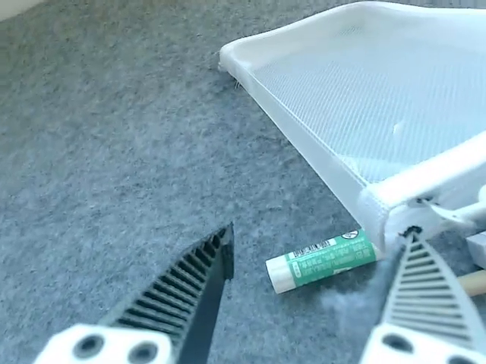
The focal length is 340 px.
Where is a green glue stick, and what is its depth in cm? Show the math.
Location: (323, 259)
Edges: (316, 244), (327, 277)
Span in pixels = √((327 - 316)² + (277 - 244)²) = 35 px
Real span ≈ 1.9 cm
Depth = focal length · real span / span in pixels = 340 · 1.9 / 35 = 18.5 cm
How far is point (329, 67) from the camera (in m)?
0.26
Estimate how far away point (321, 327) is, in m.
0.19
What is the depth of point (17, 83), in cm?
35.1
